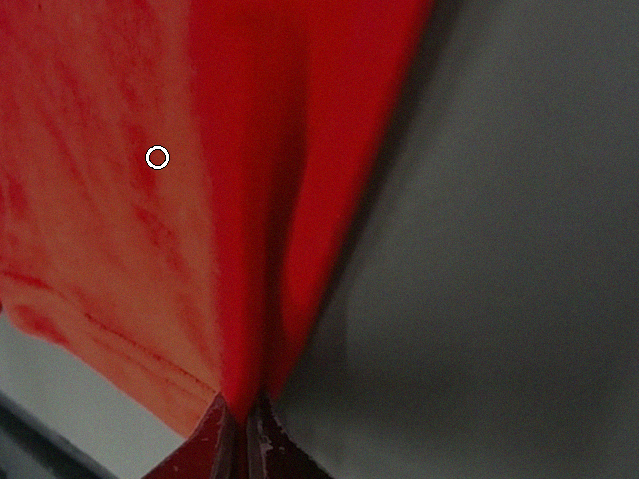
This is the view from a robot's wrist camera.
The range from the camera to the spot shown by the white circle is 13 centimetres.
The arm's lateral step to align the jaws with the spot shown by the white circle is 2 centimetres to the left.
